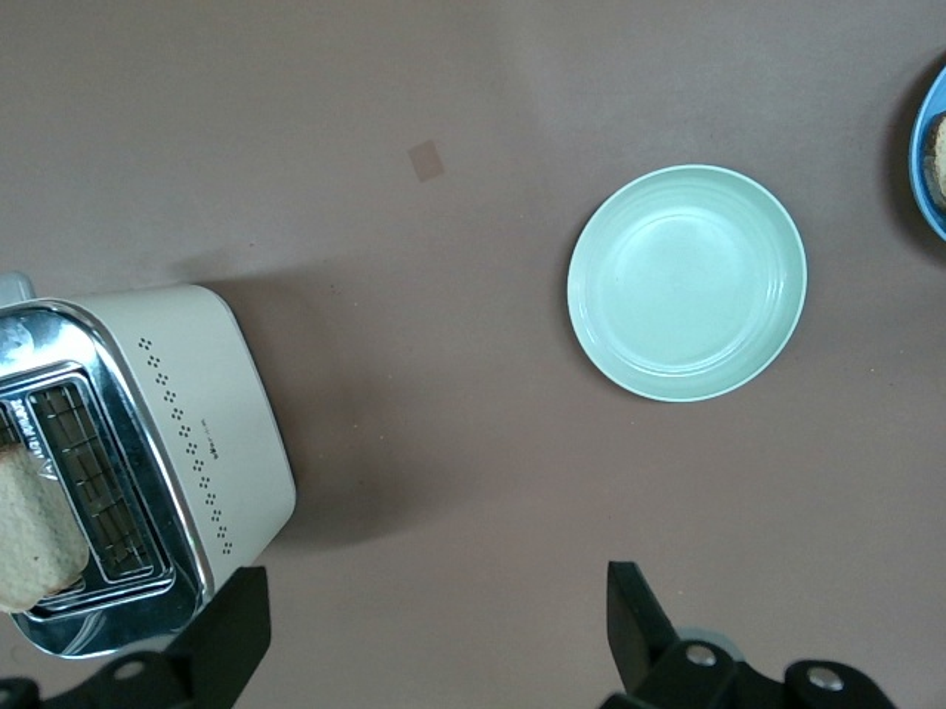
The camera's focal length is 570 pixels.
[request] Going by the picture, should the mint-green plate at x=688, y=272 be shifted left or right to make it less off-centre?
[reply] left
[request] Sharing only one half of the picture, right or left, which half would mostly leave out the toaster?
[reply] right
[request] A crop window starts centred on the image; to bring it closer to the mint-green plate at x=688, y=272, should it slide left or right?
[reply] right
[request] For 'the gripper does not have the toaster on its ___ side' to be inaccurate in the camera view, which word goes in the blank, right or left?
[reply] left
